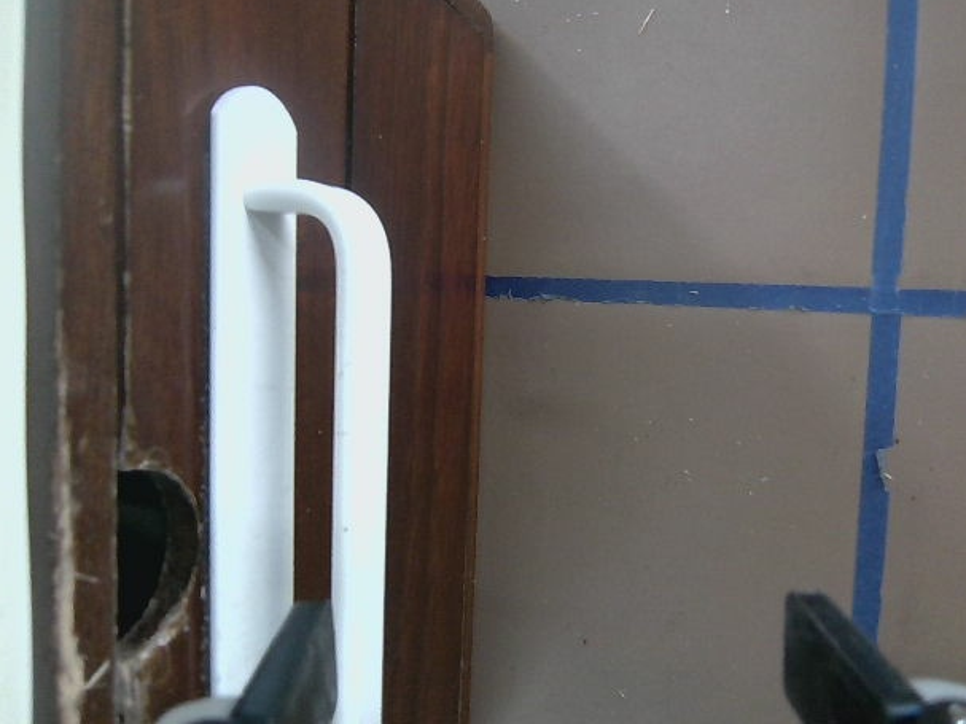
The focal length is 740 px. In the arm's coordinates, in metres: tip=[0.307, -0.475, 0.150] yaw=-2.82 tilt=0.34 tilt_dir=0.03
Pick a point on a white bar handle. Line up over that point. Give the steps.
White bar handle: pixel (250, 597)
Spot straight below the gripper: (651, 480)
Error right in the image ≈ -0.069 m
Error up in the image ≈ 0.001 m
Image right, in the arm's axes = (cos(yaw), sin(yaw)) = (cos(-2.82), sin(-2.82)) = (-0.949, -0.316)
Image up, in the arm's axes = (-sin(yaw), cos(yaw)) = (0.316, -0.949)
Move = error right × image right + error up × image up = -0.069 × (-0.949, -0.316) + 0.001 × (0.316, -0.949) = (0.066, 0.021) m
Target = tip + move = (0.307, -0.475) + (0.066, 0.021) = (0.373, -0.454) m
Distance to move = √(0.066² + 0.021²) = 0.069 m
Lined up already (within 0.02 m)? 0.069 ≥ 0.02, so no
